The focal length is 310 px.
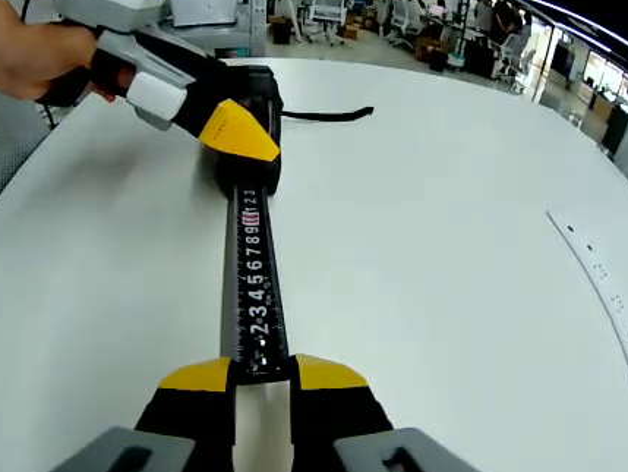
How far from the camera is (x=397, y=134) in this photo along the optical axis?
0.34 m

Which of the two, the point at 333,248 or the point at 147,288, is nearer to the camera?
the point at 147,288

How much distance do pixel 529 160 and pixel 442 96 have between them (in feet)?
0.67

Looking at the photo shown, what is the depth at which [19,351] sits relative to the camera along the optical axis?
0.354 ft

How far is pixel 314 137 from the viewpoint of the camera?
0.30 m

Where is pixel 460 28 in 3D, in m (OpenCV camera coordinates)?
(2.407, -3.042, 3.583)

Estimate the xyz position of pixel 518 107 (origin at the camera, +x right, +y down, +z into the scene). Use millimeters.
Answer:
(502, -282, 572)

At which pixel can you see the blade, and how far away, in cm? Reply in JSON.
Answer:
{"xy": [251, 282], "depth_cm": 14.9}

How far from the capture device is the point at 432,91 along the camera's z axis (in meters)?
0.49

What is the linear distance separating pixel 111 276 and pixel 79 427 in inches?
3.80

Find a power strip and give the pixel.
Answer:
(612, 304)

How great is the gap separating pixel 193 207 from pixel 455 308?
19.4 cm

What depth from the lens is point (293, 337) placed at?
0.16 metres

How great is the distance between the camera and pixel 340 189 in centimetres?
24.8

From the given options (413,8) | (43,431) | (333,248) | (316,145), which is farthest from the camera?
(413,8)

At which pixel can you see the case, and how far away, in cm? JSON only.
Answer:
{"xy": [253, 97], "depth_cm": 19.0}

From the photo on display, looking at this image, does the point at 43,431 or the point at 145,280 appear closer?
the point at 43,431

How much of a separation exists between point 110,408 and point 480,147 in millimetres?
449

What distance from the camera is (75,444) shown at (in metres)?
0.09

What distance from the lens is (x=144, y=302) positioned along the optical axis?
0.504 feet
